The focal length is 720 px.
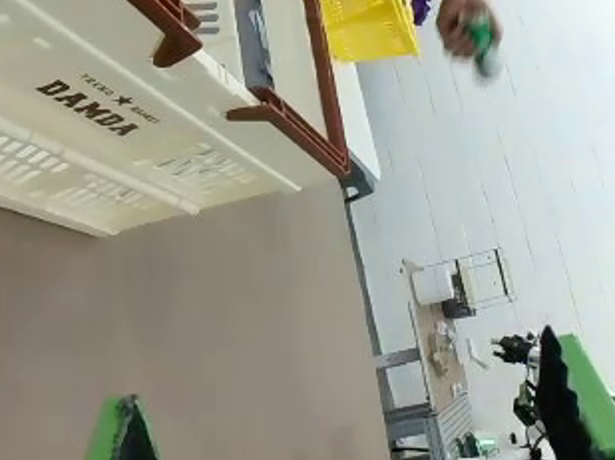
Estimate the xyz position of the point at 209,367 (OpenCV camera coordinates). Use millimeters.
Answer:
(-91, 130, 669)

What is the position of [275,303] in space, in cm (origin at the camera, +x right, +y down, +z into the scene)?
(-3.9, 9.0, 87.7)

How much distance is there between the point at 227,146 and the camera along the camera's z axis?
1.313ft

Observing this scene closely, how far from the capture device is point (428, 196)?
4735 mm

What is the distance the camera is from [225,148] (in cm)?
40.0

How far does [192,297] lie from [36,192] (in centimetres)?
27.2

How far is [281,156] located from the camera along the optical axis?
0.434 m

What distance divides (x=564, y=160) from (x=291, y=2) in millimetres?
4239

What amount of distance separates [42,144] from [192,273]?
0.345m

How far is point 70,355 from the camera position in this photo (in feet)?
1.561

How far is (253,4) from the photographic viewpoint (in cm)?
54.7

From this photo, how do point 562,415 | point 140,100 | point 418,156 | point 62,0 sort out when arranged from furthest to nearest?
point 418,156 → point 140,100 → point 62,0 → point 562,415

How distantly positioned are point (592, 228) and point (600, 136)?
1.936 feet

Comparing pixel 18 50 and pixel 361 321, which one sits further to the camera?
pixel 361 321

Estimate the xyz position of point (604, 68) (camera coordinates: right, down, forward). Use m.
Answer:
(1.943, -1.026, 4.354)

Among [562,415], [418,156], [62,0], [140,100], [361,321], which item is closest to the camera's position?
[562,415]

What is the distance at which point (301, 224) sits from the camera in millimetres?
1046

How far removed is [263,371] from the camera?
78.5 centimetres

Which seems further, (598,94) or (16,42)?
(598,94)

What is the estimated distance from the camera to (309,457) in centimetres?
85.8

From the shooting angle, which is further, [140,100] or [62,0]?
[140,100]

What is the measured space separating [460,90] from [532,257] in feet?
4.007

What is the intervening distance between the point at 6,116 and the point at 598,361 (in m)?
4.455
